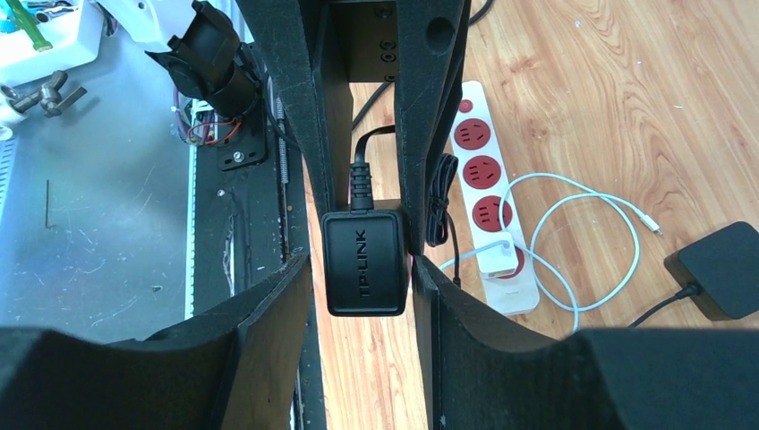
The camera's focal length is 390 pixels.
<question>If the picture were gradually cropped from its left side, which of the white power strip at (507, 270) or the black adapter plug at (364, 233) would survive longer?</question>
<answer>the white power strip</answer>
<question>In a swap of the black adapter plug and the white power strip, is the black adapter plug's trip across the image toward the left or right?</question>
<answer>right</answer>
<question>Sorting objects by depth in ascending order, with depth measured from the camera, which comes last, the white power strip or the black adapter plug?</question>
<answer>the white power strip</answer>
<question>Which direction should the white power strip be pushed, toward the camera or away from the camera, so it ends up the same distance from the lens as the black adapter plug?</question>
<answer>toward the camera</answer>
